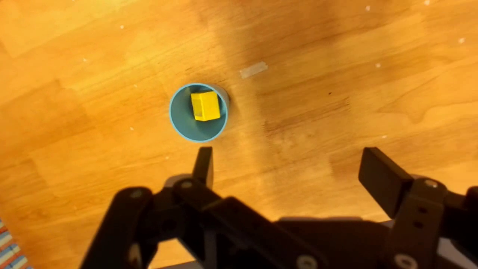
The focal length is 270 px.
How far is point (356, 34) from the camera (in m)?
0.378
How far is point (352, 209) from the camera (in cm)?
45.3
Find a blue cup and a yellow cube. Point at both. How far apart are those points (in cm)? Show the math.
Blue cup: pixel (182, 121), depth ≈ 40.7 cm
Yellow cube: pixel (207, 107), depth ≈ 42.1 cm
Offset across the image ≈ 4.3 cm
Depth offset = 42.1 − 40.7 = 1.4 cm
Straight-line distance = √(offset across the image² + depth offset²) = √(4.3² + 1.4²) = 4.5 cm
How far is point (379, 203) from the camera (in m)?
0.140
